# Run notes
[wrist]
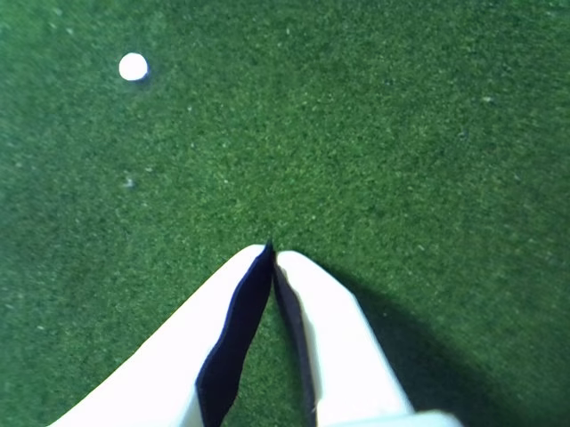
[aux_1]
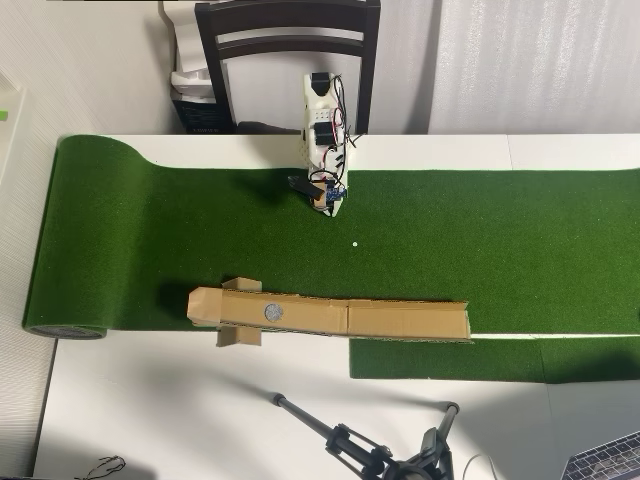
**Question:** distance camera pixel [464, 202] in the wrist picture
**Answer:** Along the camera's viewing axis, pixel [464, 202] in the wrist picture is 0.096 m out.

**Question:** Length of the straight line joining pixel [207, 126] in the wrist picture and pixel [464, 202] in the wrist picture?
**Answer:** The direct distance between pixel [207, 126] in the wrist picture and pixel [464, 202] in the wrist picture works out to 0.085 m.

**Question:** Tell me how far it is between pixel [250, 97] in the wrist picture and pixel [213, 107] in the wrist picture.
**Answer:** A string stretched from pixel [250, 97] in the wrist picture to pixel [213, 107] in the wrist picture would measure 0.013 m.

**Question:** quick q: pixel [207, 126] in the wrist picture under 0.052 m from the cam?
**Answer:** Nope

